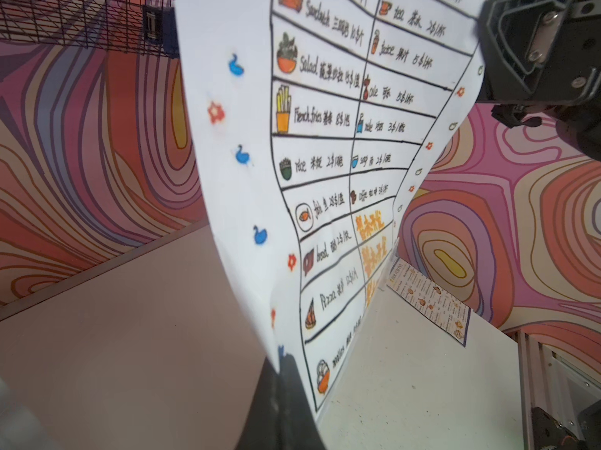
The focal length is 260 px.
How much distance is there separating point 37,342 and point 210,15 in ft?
1.575

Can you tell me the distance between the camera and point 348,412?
41.4 centimetres

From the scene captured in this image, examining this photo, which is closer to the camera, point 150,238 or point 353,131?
point 353,131

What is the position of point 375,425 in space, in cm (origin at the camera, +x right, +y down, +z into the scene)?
(11.3, 29.0, 41.4)

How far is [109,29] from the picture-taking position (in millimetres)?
305

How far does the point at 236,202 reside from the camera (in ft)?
0.259

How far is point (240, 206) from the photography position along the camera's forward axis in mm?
80

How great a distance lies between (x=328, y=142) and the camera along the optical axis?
12.0 cm

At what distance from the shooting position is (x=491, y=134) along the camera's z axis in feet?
1.987

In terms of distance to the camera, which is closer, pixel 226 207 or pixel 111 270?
pixel 226 207

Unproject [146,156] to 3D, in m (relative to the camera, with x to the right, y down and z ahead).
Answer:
(-0.279, -0.115, 0.438)

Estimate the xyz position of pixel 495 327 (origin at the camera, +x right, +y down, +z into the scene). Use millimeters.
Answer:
(515, 256, 744)

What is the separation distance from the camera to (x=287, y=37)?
0.281 ft

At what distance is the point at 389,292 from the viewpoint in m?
0.646

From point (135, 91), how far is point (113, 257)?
299mm

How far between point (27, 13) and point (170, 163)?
0.866 ft

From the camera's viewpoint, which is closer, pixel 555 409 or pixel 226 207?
pixel 226 207

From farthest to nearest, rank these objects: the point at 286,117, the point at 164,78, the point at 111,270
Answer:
1. the point at 111,270
2. the point at 164,78
3. the point at 286,117

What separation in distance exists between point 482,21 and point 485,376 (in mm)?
624

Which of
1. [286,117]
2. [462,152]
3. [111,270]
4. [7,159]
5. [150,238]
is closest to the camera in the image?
[286,117]

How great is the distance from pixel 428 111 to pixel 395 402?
453mm

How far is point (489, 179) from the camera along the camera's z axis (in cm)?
63.6

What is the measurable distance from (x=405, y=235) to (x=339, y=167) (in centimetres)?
71.6
